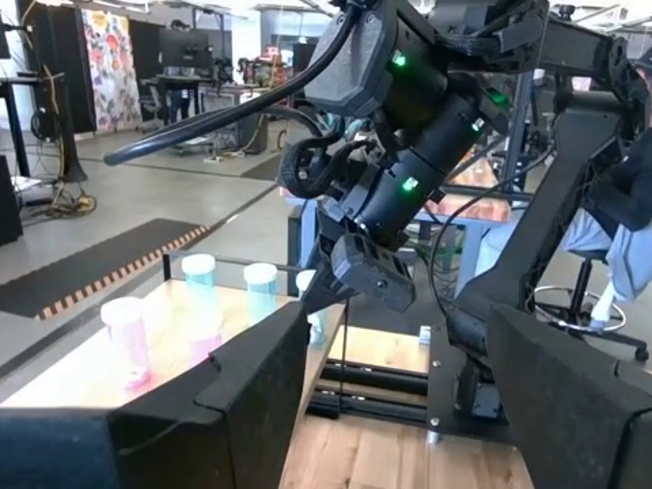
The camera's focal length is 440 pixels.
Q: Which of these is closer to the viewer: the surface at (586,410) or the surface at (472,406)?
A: The surface at (586,410).
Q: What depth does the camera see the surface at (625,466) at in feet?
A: 0.2 feet.
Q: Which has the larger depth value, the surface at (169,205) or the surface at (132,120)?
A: The surface at (132,120).
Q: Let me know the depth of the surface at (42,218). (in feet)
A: 11.6 feet.
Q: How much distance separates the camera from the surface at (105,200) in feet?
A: 12.9 feet.
